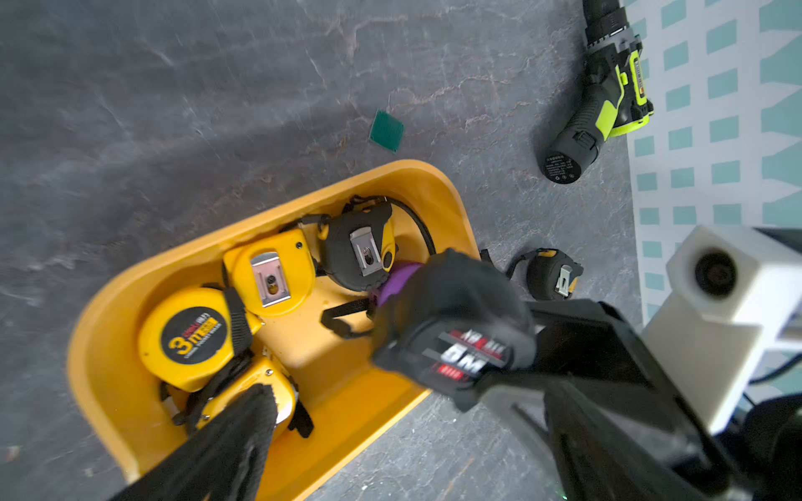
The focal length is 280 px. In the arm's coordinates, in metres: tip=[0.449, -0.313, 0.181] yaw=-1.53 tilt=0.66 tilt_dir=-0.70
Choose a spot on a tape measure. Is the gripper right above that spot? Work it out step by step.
Tape measure: at (451, 329)
Spot straight below the gripper: (312, 308)
Gap right in the picture ≈ 0.029 m
Gap up in the picture ≈ 0.017 m, ignoring height (the point only appears below the landing spot because of the viewpoint)
Picture right, in the arm's axes = (cos(yaw), sin(yaw)) = (cos(-1.53), sin(-1.53)) = (0.041, -0.999)
Picture up, in the arm's axes = (-sin(yaw), cos(yaw)) = (0.999, 0.041)
Move = gap right × picture right + gap up × picture up = 0.029 × (0.041, -0.999) + 0.017 × (0.999, 0.041) = (0.018, -0.028) m
Goal = tip + move = (0.449, -0.313) + (0.018, -0.028) = (0.467, -0.341) m
Distance to move = √(0.018² + (-0.028)²) = 0.033 m
Lined up (within 0.02 m)? 0.033 ≥ 0.02, so no
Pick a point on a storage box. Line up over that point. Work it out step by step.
Storage box: at (109, 368)
Spot straight below the gripper: (312, 308)
Gap right in the picture ≈ -0.114 m
Gap up in the picture ≈ -0.010 m
Picture right, in the arm's axes = (cos(yaw), sin(yaw)) = (cos(-1.53), sin(-1.53)) = (0.041, -0.999)
Picture up, in the arm's axes = (-sin(yaw), cos(yaw)) = (0.999, 0.041)
Move = gap right × picture right + gap up × picture up = -0.114 × (0.041, -0.999) + (-0.010) × (0.999, 0.041) = (-0.015, 0.113) m
Goal = tip + move = (0.449, -0.313) + (-0.015, 0.113) = (0.434, -0.200) m
Distance to move = √((-0.015)² + 0.113²) = 0.114 m
Already lined up (within 0.02 m)? 0.114 ≥ 0.02, so no
